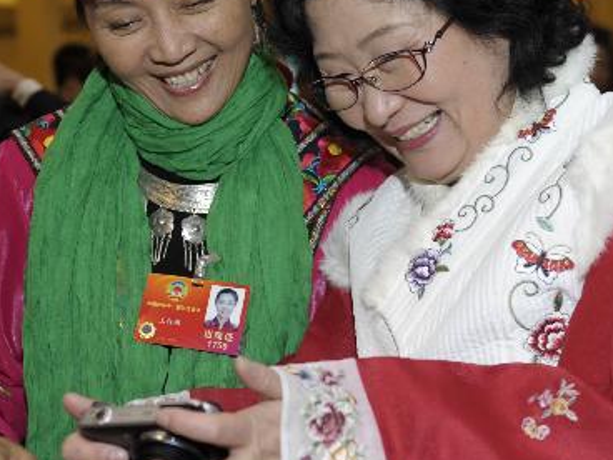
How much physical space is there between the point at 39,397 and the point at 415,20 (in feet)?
2.72

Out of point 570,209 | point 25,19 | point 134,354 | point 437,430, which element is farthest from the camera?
point 25,19

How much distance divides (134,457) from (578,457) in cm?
46

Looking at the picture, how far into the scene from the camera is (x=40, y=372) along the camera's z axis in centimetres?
183

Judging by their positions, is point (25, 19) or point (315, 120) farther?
point (25, 19)

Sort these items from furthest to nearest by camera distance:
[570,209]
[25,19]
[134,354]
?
[25,19] → [134,354] → [570,209]

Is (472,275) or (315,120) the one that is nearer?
(472,275)

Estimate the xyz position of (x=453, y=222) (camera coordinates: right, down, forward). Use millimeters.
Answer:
(189, -11, 1570)

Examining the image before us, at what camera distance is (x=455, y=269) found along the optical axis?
1544 millimetres

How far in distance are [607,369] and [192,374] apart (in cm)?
63

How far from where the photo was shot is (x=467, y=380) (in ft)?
4.33

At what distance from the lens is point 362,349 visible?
64.0 inches

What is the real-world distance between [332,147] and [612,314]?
66 cm

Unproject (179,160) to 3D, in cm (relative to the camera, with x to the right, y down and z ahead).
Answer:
(-21, -11, 189)

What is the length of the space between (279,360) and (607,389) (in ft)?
1.86

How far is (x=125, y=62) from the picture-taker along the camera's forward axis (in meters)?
1.80

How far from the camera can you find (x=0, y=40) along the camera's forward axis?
18.7 meters

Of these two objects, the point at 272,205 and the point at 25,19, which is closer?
the point at 272,205

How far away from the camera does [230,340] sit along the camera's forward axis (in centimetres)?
177

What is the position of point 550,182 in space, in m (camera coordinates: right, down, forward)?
(0.30, -0.06, 1.52)

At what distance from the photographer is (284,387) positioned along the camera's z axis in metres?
1.23

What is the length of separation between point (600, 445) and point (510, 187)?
1.25 ft

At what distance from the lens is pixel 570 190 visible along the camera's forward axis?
1494 mm
